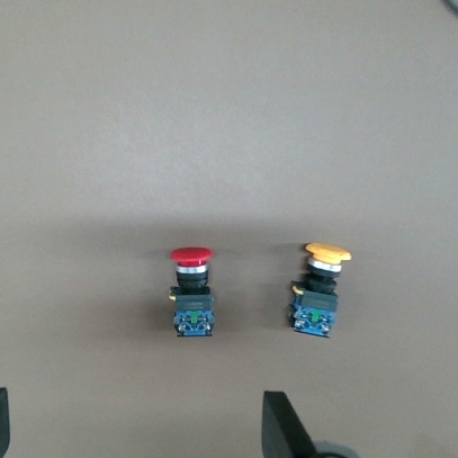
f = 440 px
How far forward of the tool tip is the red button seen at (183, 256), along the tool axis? Approx. 22.7 centimeters.
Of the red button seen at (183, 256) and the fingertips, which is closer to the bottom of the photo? The fingertips.
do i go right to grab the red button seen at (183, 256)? Yes
